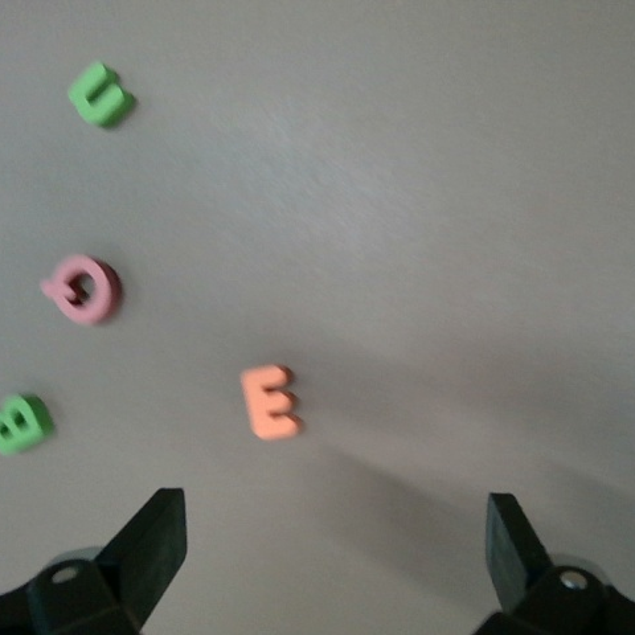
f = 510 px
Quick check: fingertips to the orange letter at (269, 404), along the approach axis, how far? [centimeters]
about 7.1 centimeters
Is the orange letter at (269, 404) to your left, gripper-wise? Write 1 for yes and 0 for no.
1
